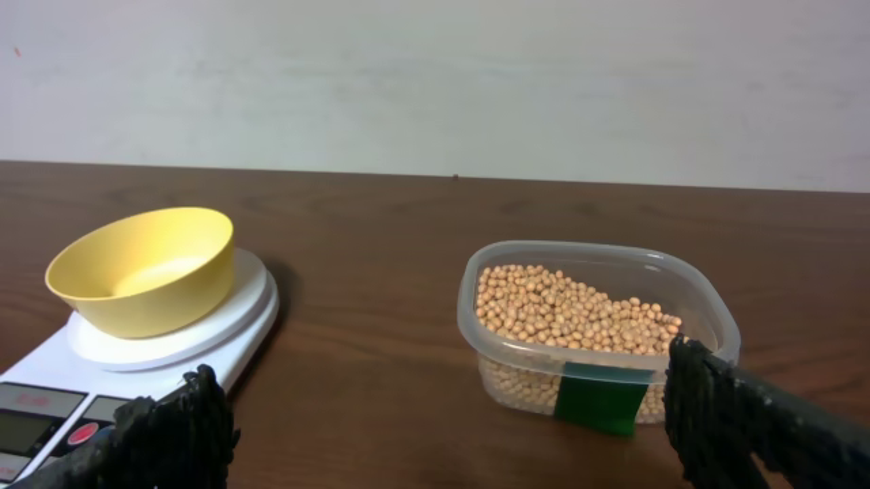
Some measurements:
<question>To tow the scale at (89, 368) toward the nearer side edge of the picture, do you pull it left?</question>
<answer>Yes</answer>
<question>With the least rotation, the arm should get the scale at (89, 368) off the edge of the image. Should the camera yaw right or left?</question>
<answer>Right</answer>
